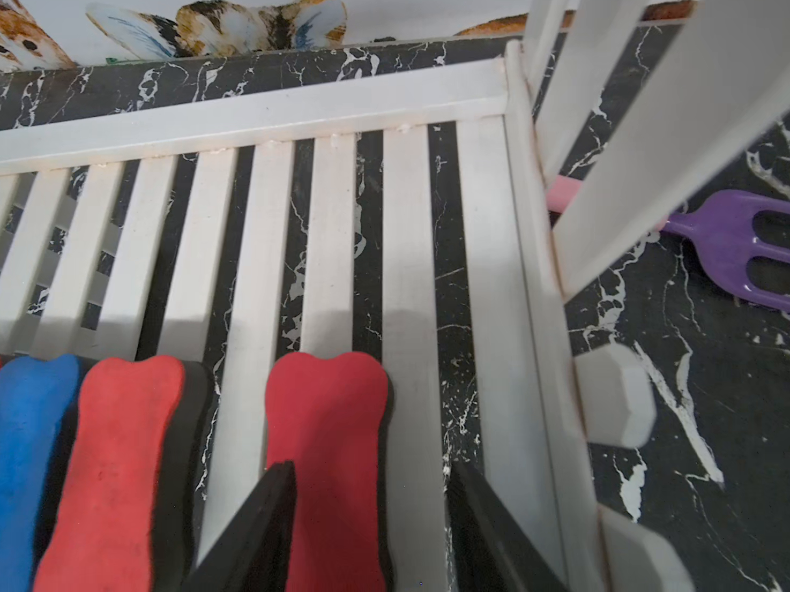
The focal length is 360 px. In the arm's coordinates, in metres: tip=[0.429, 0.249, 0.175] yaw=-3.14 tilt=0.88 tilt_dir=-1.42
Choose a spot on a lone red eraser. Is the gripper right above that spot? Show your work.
Lone red eraser: at (327, 422)
Going straight down, the gripper lands at: (379, 477)
Error right in the image ≈ -0.016 m
Error up in the image ≈ 0.014 m
Image right, in the arm's axes = (cos(yaw), sin(yaw)) = (cos(-3.14), sin(-3.14)) = (-1.000, -0.002)
Image up, in the arm's axes = (-sin(yaw), cos(yaw)) = (0.002, -1.000)
Move = error right × image right + error up × image up = -0.016 × (-1.000, -0.002) + 0.014 × (0.002, -1.000) = (0.016, -0.014) m
New position = tip + move = (0.429, 0.249) + (0.016, -0.014) = (0.445, 0.235) m
Length of the move = √(0.016² + (-0.014)²) = 0.021 m
Lined up (within 0.02 m)? 0.021 ≥ 0.02, so no
